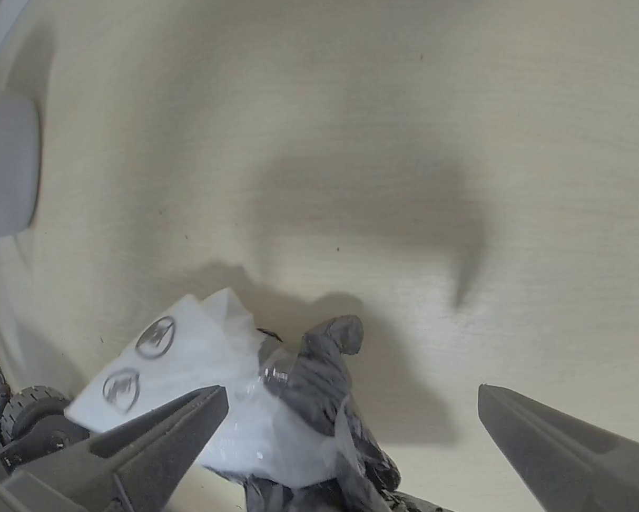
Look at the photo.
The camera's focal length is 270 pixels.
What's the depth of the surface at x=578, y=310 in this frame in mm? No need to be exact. 102 millimetres.
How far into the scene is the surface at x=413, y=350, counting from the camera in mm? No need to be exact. 135 millimetres.
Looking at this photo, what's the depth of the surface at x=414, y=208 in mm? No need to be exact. 122 millimetres.
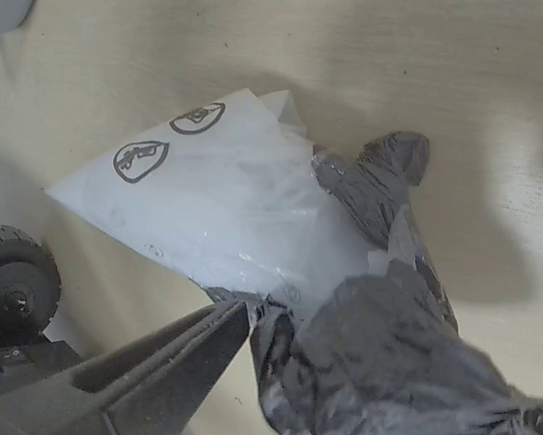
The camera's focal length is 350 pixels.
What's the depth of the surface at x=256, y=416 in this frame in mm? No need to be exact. 306 millimetres.
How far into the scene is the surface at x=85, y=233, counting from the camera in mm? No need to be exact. 339 millimetres.
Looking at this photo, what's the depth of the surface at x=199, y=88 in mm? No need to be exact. 200 millimetres.
